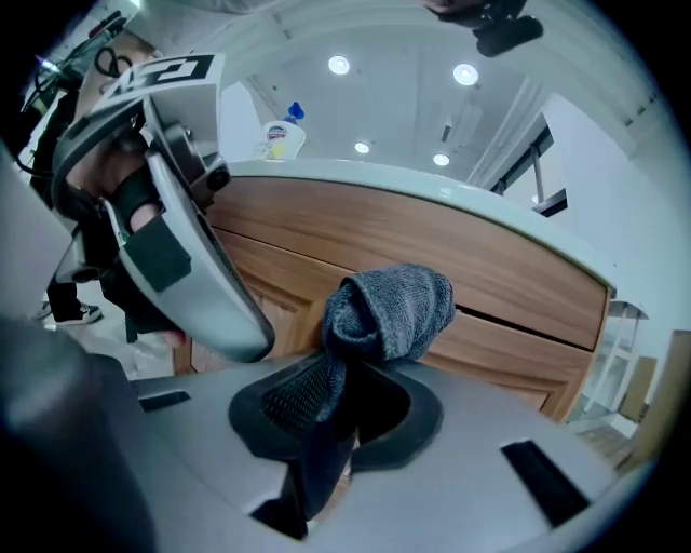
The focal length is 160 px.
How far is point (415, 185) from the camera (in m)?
0.116
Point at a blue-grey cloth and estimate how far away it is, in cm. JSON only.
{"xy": [387, 313], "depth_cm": 8.1}
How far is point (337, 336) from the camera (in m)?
0.092
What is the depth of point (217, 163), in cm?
8.2
